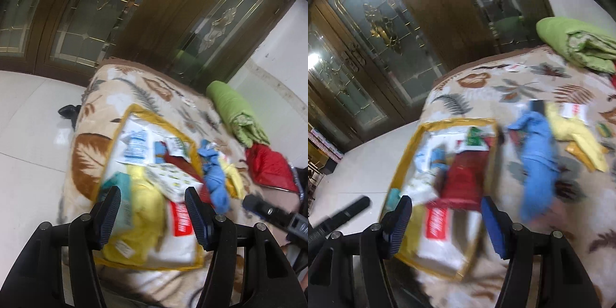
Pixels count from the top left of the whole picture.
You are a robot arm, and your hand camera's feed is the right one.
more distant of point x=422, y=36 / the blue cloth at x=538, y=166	point x=422, y=36
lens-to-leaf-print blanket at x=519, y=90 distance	370 millimeters
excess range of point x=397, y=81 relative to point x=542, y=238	1017 millimeters
